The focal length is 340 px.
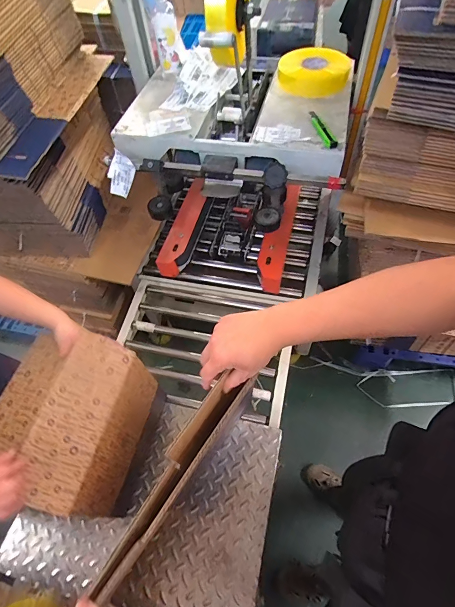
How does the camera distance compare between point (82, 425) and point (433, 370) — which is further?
point (433, 370)

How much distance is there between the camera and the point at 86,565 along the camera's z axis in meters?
0.859

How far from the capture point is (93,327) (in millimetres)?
1516

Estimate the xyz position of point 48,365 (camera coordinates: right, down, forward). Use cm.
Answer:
(-40.6, 14.2, 78.4)

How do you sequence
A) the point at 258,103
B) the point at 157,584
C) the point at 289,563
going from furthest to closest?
the point at 289,563 → the point at 258,103 → the point at 157,584

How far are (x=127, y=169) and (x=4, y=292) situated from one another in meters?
0.489

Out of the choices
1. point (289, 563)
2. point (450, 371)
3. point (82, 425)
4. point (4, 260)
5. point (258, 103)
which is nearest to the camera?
point (82, 425)

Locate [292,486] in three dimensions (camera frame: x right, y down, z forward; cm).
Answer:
(25.1, 70.5, 132.8)

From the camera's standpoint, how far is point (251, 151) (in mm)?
945

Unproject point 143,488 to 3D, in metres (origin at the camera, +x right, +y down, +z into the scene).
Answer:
(-0.226, 0.497, 0.929)

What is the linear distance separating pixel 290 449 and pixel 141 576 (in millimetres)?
713

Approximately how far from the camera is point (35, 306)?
77.8 centimetres

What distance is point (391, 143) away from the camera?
0.797 m

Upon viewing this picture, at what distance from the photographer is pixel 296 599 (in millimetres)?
1086

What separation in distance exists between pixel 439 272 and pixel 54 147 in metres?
1.098

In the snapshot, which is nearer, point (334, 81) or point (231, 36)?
point (231, 36)

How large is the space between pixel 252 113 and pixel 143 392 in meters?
0.853

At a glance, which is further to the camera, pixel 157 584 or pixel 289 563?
pixel 289 563

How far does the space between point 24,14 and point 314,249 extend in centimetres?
109.3

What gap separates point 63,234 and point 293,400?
3.570ft

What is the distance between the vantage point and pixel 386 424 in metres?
1.399

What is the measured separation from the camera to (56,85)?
99.0 centimetres

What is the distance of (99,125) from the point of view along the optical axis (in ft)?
4.162
